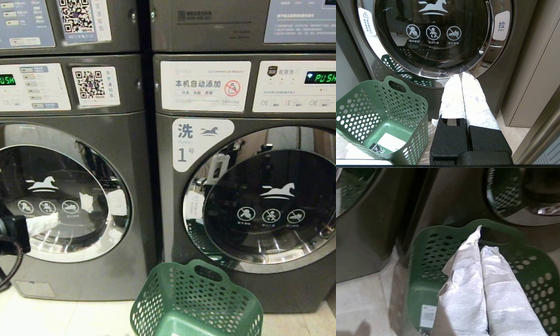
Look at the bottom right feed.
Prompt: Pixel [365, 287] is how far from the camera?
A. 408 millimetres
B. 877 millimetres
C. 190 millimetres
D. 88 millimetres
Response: B. 877 millimetres

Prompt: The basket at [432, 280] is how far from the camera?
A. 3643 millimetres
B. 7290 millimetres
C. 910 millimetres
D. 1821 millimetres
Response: C. 910 millimetres

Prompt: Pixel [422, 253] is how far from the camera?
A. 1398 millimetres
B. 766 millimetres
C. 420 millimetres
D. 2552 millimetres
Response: B. 766 millimetres

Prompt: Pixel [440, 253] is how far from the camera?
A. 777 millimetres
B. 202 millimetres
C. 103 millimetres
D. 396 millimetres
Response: A. 777 millimetres

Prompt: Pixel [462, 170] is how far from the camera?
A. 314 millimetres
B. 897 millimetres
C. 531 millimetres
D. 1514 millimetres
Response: C. 531 millimetres

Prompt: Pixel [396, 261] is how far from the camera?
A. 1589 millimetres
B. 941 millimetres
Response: B. 941 millimetres

